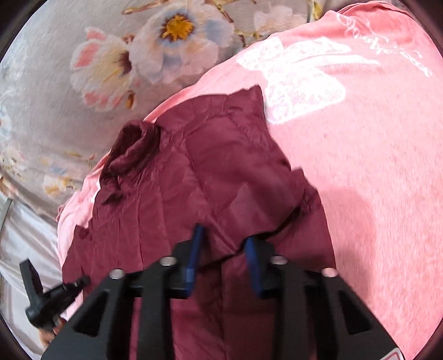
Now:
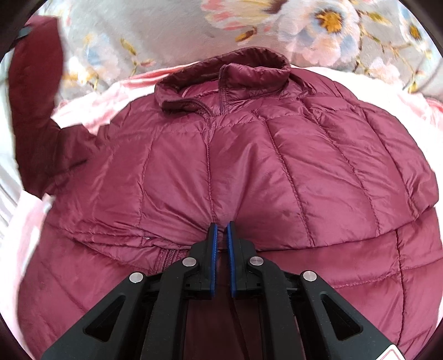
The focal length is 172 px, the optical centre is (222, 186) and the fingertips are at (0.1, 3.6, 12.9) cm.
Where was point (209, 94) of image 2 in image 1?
[122, 181]
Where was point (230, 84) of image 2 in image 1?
[122, 172]
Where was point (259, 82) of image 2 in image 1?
[136, 159]
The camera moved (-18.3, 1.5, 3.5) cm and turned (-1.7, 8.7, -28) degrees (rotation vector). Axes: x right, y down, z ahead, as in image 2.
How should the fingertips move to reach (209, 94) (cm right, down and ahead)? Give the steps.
In image 1: (122, 181)
Lens distortion: too large to triangulate
Depth by eye ~ 23.4 cm
Right of the camera ~ -2.0 cm
Down from the camera ~ -14.0 cm
Offset = (right, down, depth) - fingertips = (-2.0, -14.0, 23.4) - (0.1, 3.6, 12.9) = (-2.1, -17.6, 10.5) cm
Between the fingers? no
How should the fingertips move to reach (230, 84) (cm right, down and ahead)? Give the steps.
In image 1: (122, 172)
Lens distortion: too large to triangulate
Depth by eye ~ 19.2 cm
Right of the camera ~ 1.0 cm
Down from the camera ~ -13.1 cm
Offset = (right, down, depth) - fingertips = (1.0, -13.1, 19.2) - (0.1, 3.6, 12.9) = (0.9, -16.7, 6.3) cm
Between the fingers? no
